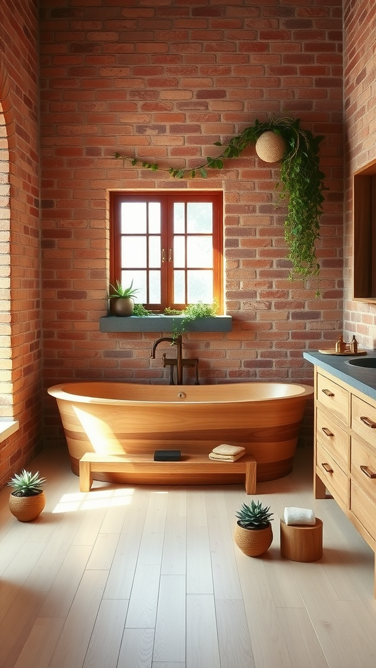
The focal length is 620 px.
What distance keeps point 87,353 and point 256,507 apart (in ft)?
7.72

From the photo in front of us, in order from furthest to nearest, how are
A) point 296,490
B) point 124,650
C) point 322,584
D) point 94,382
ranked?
point 94,382, point 296,490, point 322,584, point 124,650

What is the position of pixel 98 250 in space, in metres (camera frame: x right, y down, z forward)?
(-0.71, -0.66, 4.89)

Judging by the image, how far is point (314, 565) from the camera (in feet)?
9.39

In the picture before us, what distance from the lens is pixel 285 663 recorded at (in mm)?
2090

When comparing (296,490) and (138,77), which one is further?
(138,77)

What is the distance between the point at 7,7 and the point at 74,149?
1151 millimetres

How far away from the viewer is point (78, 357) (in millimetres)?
4934

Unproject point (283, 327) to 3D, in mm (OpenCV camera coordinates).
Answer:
(757, -54, 4895)

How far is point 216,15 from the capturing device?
4.77 metres

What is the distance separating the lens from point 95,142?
4.84 m

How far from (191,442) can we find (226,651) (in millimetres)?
1939

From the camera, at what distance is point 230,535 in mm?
3234

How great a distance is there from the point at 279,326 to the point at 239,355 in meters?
0.39

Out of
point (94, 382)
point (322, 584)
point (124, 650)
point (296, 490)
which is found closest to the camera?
point (124, 650)

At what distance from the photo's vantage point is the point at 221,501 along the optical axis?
12.3 feet

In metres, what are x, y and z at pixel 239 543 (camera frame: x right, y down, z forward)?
(0.25, 1.00, 2.96)

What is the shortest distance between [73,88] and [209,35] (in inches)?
44.6

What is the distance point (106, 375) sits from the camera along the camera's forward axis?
4941 mm

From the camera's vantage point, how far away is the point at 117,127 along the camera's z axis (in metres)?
4.83

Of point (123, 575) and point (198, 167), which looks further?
point (198, 167)

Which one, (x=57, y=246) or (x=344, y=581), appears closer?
(x=344, y=581)

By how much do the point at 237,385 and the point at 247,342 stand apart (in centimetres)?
38
